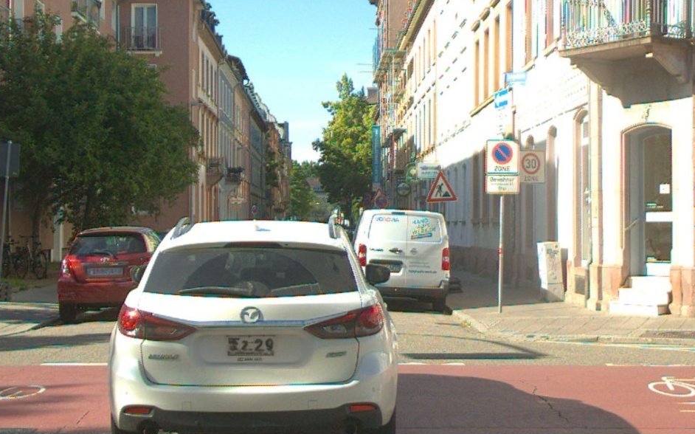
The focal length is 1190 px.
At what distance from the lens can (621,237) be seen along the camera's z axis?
20408 mm

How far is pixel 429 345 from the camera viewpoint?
15.0 m

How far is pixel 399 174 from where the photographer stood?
209ft

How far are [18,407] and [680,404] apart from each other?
534 centimetres

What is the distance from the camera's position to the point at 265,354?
6685 millimetres

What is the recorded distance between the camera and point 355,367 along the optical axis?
6782 mm

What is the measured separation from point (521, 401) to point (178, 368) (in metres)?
4.03

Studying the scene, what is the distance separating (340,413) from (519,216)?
23238 millimetres

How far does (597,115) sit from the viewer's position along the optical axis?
20839 mm

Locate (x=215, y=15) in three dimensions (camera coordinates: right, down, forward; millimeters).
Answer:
(-7937, -11543, 71838)

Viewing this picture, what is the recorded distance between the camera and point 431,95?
5364 centimetres

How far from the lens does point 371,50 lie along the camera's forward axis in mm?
76857

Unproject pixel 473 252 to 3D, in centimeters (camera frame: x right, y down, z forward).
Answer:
(414, 113, 3895)

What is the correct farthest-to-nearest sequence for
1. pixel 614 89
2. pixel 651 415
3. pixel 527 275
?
pixel 527 275 → pixel 614 89 → pixel 651 415

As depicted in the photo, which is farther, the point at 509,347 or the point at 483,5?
the point at 483,5

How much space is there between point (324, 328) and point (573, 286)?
17.3 m

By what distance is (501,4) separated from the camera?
108ft

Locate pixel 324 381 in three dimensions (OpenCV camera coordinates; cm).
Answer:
(-13, 88, 669)

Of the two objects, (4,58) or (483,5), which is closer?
(4,58)

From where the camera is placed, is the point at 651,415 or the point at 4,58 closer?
the point at 651,415

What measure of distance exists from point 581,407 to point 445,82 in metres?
38.8

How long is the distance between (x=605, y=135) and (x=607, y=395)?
434 inches

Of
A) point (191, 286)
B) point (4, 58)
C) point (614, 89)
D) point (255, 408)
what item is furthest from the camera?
point (4, 58)
